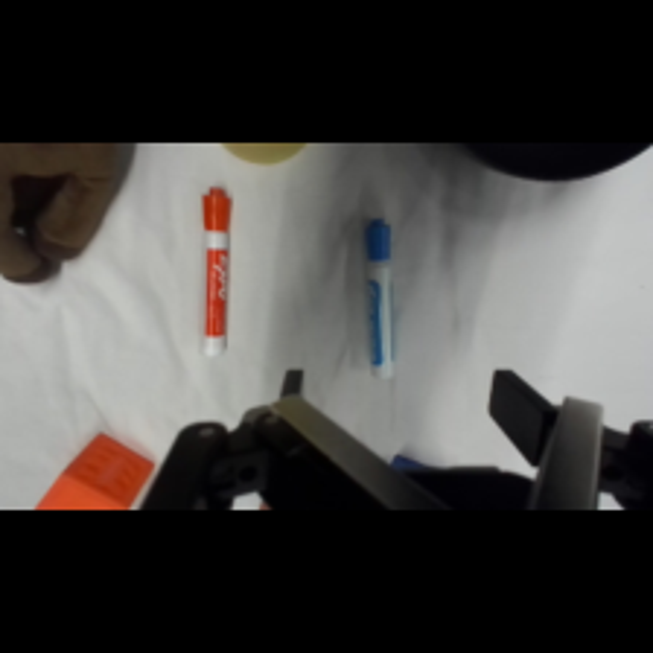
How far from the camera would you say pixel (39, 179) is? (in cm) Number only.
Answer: 21.7
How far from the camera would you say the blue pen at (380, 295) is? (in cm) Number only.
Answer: 26.2
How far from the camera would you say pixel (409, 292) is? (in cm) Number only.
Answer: 27.8
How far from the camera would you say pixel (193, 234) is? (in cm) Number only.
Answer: 25.8
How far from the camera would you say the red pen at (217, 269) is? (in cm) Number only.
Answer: 25.2
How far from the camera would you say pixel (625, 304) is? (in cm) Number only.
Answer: 28.9
